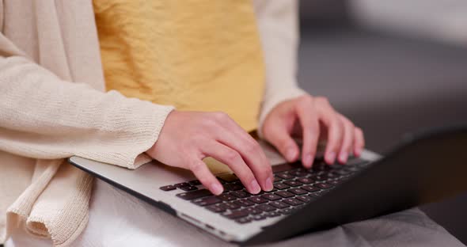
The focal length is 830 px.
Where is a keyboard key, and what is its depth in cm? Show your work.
Position in the image: (195, 194)
Edge pixels: (176, 195), (211, 193)
Size in the image = sqrt((211 - 176)^2 + (195 - 193)^2) = 35 px
Actual size: about 3.3 cm
Depth = focal length * actual size / size in the image = 830 * 3.3 / 35 = 78.3 cm
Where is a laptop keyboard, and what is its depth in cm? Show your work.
Position in the image: (274, 200)
Edge pixels: (161, 189), (366, 165)
Size in the image = sqrt((366 - 161)^2 + (189 - 165)^2) = 206 px
Actual size: about 20.3 cm
Depth = focal length * actual size / size in the image = 830 * 20.3 / 206 = 81.8 cm
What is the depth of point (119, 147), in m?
0.844
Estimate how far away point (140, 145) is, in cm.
83.7
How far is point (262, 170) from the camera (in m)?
0.819
